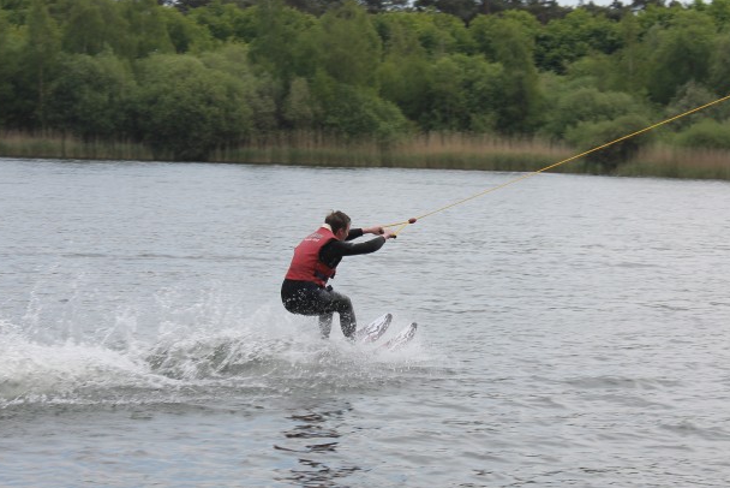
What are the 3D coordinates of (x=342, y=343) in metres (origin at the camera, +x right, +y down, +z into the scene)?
(-0.26, 1.15, 15.10)

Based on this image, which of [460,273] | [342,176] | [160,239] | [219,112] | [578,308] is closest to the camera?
[578,308]

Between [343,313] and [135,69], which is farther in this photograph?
[135,69]

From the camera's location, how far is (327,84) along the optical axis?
259 ft

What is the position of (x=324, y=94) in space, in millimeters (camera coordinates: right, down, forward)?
(-2416, -8969, 78280)

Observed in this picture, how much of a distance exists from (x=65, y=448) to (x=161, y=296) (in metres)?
10.1

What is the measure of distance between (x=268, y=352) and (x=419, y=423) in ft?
9.69

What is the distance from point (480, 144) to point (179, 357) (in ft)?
166

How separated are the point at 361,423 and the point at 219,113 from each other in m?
60.5

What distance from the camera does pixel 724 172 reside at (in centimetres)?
5814

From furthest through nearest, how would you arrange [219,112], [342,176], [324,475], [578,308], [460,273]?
1. [219,112]
2. [342,176]
3. [460,273]
4. [578,308]
5. [324,475]

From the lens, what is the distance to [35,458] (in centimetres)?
1054

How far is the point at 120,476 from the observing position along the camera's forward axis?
10211 mm

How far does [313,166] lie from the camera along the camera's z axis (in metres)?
68.1

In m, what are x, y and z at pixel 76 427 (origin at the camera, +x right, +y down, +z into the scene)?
(-2.58, 1.64, 11.58)

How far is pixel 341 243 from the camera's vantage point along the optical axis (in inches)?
569

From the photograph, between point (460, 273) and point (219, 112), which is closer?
point (460, 273)

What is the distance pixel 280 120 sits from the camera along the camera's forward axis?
251ft

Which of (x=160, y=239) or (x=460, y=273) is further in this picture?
(x=160, y=239)

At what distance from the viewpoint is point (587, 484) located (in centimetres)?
1047

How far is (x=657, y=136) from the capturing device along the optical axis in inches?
2610

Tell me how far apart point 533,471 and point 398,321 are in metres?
7.57

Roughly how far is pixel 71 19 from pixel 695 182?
4016 centimetres
